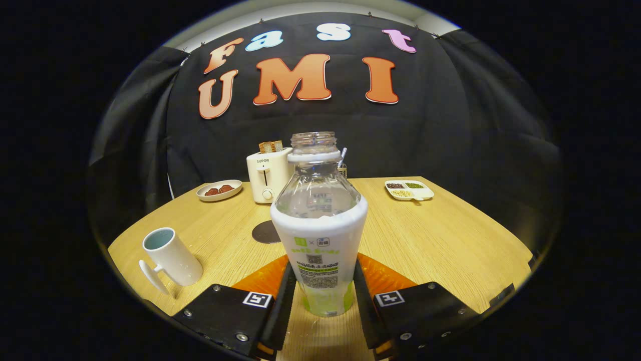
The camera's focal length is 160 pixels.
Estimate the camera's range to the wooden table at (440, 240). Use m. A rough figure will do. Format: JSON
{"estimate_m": 0.25}
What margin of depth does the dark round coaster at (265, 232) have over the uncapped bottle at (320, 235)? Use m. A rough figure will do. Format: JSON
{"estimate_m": 0.23}
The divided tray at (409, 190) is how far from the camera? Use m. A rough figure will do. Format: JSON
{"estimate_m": 0.46}
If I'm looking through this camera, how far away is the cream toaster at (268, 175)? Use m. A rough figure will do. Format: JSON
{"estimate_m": 0.42}
